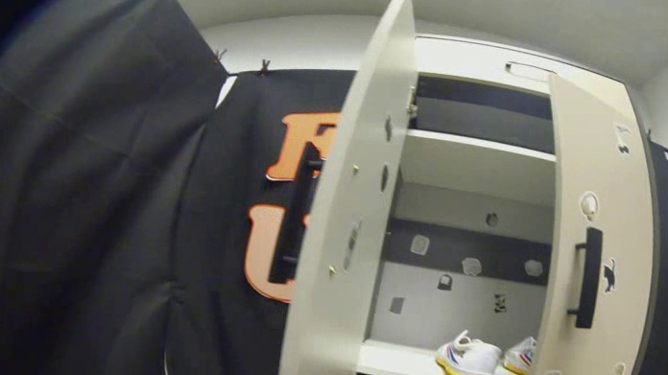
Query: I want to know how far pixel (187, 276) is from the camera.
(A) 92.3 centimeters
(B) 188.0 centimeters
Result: A
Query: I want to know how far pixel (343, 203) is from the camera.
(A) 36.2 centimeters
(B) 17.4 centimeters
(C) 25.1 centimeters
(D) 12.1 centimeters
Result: C
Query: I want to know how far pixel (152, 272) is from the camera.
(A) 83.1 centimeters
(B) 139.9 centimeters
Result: A
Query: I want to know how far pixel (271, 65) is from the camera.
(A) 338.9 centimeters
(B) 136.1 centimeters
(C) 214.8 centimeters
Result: B
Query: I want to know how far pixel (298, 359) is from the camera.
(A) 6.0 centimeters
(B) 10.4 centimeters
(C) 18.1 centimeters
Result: C
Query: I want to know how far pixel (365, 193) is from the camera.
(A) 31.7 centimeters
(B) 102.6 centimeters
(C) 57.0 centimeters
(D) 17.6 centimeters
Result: A
